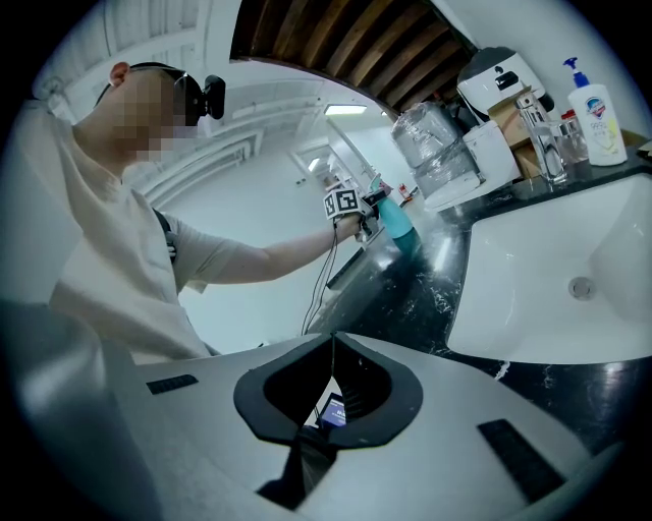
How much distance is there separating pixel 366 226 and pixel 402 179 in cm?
398.1

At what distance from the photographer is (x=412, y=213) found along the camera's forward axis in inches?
99.64

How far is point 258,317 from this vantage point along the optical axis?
1688mm

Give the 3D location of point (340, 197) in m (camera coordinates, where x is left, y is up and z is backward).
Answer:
(-0.019, 0.155, -0.370)

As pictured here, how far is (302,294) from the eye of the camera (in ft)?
6.483

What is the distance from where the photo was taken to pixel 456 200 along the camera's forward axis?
2.406 ft

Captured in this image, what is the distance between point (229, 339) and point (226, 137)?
2.387 m

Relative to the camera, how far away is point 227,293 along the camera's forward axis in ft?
5.172

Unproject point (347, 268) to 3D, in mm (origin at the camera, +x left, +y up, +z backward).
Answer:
(-223, -134, -2332)

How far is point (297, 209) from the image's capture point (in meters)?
2.104

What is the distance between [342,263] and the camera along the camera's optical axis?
91.67 inches

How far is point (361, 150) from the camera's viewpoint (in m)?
2.933

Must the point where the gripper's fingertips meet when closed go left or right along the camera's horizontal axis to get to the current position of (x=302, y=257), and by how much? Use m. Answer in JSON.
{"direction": "left", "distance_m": 0.074}

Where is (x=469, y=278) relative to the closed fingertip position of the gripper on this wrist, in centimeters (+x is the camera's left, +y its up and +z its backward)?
(-19.4, 2.7, -6.5)

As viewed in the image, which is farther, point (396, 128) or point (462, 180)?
point (396, 128)

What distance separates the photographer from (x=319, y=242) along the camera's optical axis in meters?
0.407

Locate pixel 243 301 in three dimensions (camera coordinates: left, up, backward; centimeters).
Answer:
(106.3, -50.5, -164.6)

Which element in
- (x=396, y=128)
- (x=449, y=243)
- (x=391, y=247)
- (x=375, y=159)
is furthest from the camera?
(x=375, y=159)

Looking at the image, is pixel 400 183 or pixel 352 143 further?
pixel 400 183

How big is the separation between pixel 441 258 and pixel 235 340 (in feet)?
6.886

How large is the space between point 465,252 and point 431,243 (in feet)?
0.329

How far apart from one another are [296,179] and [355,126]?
2.373 meters

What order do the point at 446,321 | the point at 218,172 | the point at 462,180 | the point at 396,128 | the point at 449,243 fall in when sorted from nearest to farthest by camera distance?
the point at 446,321 → the point at 449,243 → the point at 462,180 → the point at 396,128 → the point at 218,172

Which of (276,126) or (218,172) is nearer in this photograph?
(218,172)

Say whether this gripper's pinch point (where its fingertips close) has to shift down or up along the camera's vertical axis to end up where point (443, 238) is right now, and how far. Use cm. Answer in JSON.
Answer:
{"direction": "up", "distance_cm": 9.8}

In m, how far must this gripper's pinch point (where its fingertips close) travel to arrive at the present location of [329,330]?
0.208

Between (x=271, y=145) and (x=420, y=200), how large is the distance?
290.6cm
